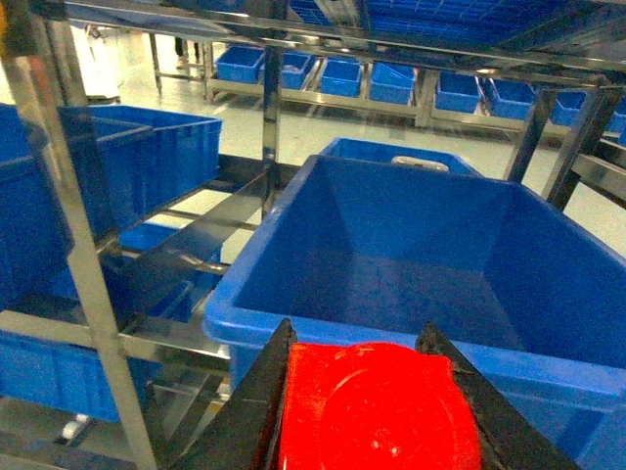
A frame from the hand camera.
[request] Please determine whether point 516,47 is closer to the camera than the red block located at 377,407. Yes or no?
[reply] no
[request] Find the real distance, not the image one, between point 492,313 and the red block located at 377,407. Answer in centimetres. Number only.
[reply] 58.2
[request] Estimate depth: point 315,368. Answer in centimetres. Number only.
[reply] 7.2
